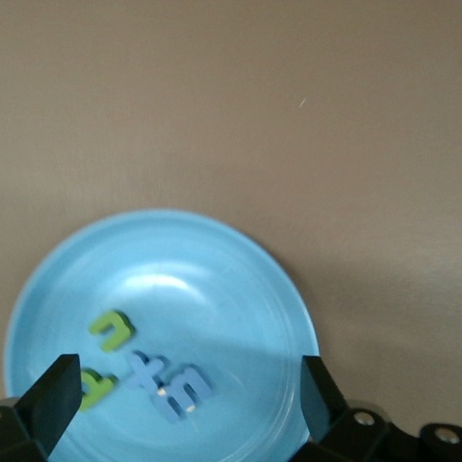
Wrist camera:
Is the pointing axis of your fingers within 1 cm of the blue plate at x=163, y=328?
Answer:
nope
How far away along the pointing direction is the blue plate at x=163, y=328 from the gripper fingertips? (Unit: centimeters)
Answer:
9 cm
